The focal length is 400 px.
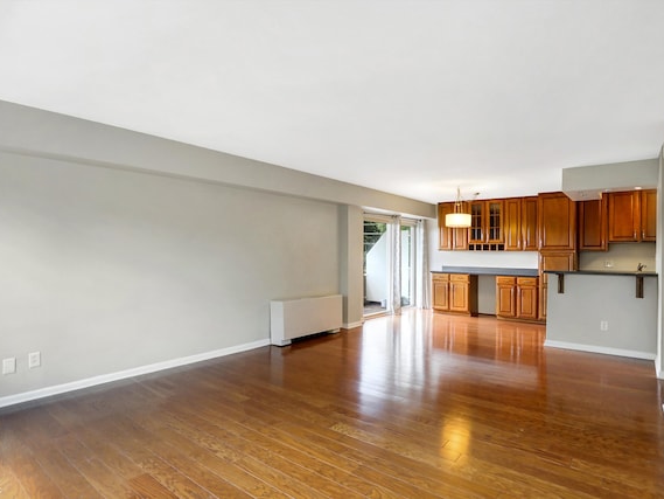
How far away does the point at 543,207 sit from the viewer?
7.29 meters

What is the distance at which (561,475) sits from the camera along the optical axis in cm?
234

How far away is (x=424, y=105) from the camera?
3078 millimetres

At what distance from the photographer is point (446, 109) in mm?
3149

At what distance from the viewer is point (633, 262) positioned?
670cm

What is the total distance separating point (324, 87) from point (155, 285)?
9.57 feet

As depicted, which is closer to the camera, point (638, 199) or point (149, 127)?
point (149, 127)

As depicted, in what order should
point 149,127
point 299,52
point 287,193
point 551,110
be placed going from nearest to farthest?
1. point 299,52
2. point 551,110
3. point 149,127
4. point 287,193

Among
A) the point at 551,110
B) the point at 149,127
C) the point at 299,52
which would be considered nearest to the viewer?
the point at 299,52

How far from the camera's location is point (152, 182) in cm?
436

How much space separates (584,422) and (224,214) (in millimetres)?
4277

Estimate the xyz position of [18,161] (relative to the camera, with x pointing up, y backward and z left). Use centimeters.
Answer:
(74, -344, 266)

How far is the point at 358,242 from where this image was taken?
7079 mm

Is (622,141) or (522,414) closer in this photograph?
(522,414)

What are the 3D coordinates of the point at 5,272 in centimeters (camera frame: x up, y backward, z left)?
(-19, -339, 273)

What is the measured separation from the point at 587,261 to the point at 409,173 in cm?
404

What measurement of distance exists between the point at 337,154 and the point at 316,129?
37.6 inches

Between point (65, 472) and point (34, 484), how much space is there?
6.1 inches

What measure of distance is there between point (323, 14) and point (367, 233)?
24.5 ft

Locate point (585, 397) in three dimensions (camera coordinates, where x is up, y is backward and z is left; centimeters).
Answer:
(-134, -358, -229)

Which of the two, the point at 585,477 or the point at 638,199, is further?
the point at 638,199

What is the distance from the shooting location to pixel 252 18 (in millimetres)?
1960

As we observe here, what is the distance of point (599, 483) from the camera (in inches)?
88.8
